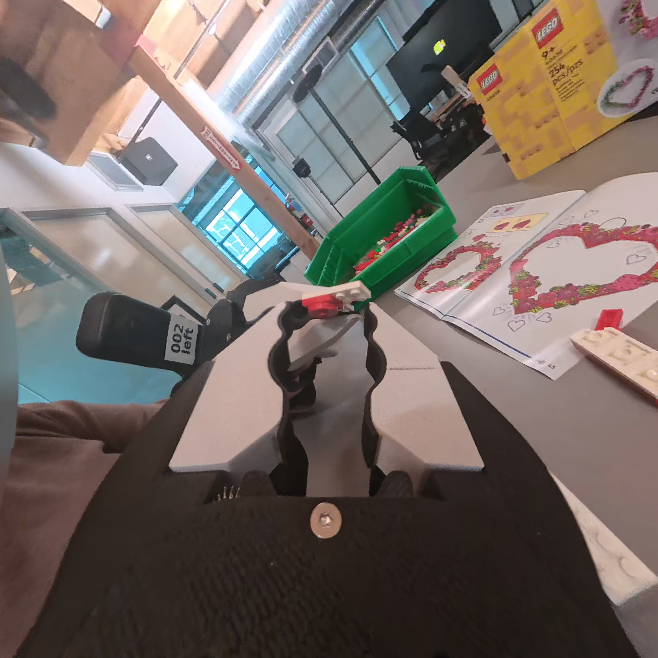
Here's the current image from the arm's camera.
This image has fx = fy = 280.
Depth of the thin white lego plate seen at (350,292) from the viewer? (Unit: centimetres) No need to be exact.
Roughly 13 centimetres from the viewpoint.
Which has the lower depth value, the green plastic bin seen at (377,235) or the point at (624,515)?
The nearer one is the point at (624,515).
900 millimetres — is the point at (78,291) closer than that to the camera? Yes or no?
No
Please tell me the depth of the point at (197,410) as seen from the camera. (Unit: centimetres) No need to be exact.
About 8 centimetres.
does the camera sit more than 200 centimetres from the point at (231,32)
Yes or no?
Yes
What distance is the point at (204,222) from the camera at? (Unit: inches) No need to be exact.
194 inches.
